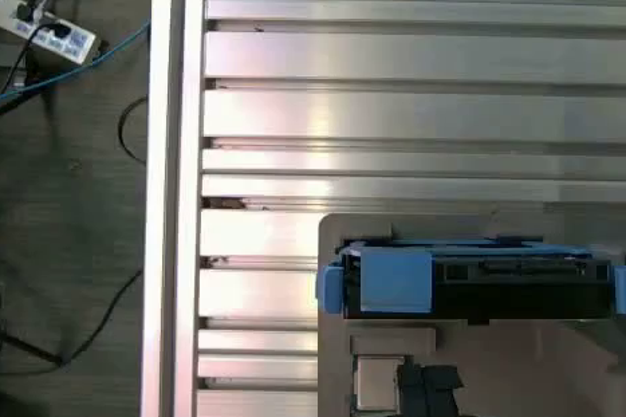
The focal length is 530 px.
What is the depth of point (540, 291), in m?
0.199
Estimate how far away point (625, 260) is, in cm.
31.1
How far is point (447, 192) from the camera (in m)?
0.356
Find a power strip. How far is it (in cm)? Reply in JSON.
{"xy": [78, 44], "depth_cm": 118.6}
